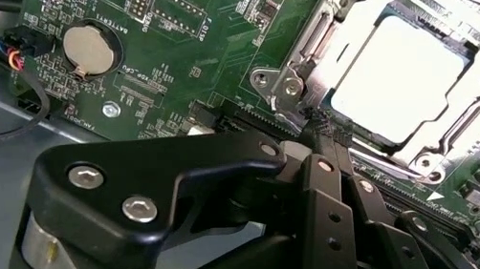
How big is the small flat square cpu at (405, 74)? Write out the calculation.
Real size ≈ 4.3 cm
Endpoints: (369, 129), (431, 37)
Size in the image = sqrt((431 - 369)^2 + (129 - 37)^2) = 111 px
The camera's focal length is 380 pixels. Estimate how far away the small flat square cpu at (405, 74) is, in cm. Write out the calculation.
Depth = focal length * real size / size in the image = 380 * 4.3 / 111 = 14.7 cm
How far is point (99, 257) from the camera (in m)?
0.069
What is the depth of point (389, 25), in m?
0.139
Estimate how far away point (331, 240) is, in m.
0.084
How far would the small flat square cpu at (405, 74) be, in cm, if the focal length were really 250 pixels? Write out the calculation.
Depth = focal length * real size / size in the image = 250 * 4.3 / 111 = 9.7 cm
